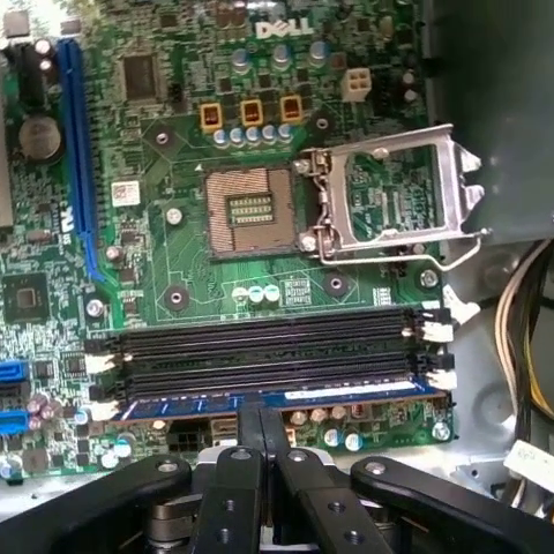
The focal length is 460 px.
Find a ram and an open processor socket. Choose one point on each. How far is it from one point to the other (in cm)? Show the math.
Ram: pixel (203, 406), depth ~ 19.7 cm
Open processor socket: pixel (253, 210), depth ~ 21.3 cm
Difference in the image plane ~ 9.0 cm
Depth difference = 21.3 - 19.7 = 1.6 cm
Straight-line distance = sqrt(difference in the image plane**2 + depth difference**2) = sqrt(9.0**2 + 1.6**2) = 9.1 cm
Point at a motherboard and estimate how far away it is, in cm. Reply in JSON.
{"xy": [170, 267], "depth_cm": 21.5}
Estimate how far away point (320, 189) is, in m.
0.21
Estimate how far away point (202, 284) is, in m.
0.21
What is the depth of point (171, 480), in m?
0.10
